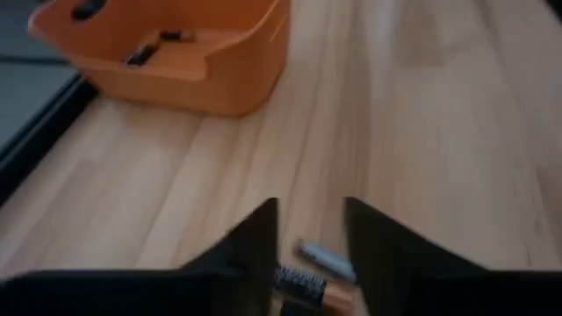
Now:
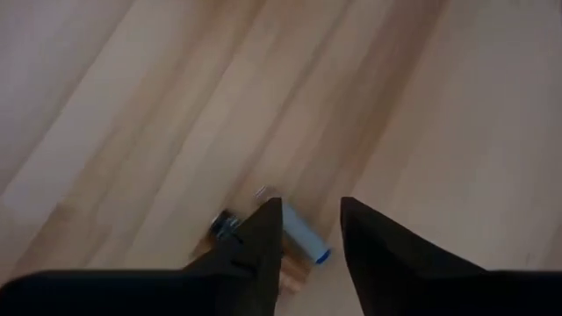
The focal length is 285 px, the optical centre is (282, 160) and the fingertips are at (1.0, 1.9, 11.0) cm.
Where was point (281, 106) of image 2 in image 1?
[290, 186]
